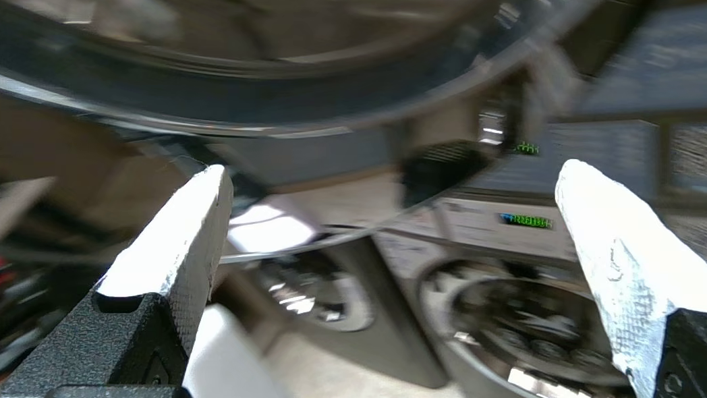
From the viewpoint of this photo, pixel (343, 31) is 53 cm away.
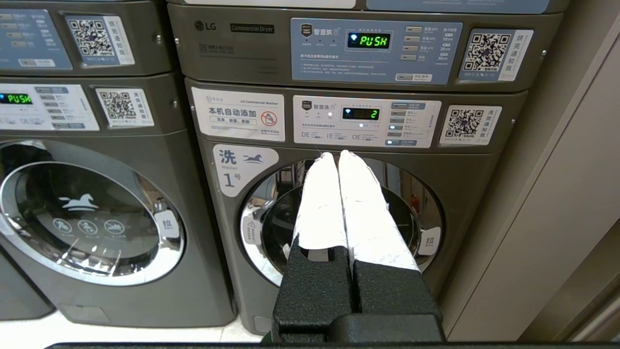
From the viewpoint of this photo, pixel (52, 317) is 125 cm away.
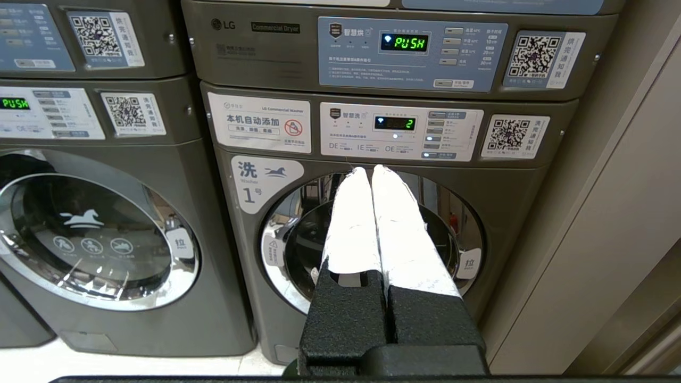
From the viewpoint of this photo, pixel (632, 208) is 68 cm away.
